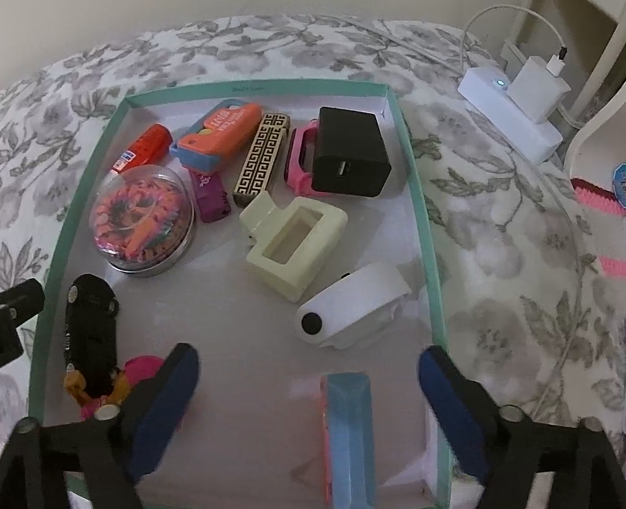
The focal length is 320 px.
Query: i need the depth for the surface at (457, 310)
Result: It's 18.0 cm away.
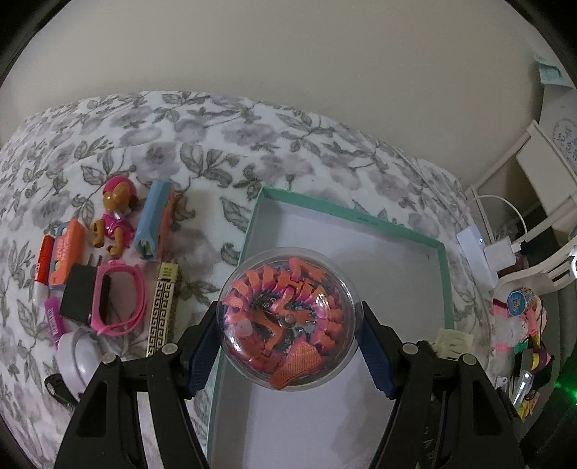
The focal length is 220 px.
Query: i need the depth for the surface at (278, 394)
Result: It's 14.8 cm away.
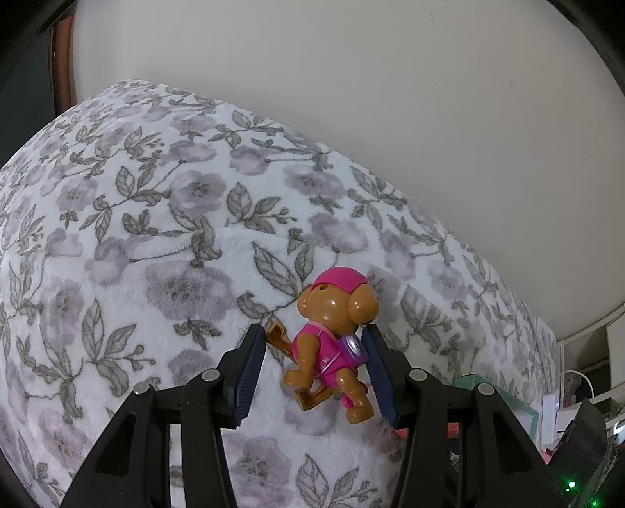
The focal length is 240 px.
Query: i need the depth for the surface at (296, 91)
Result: It's 29.5 cm away.
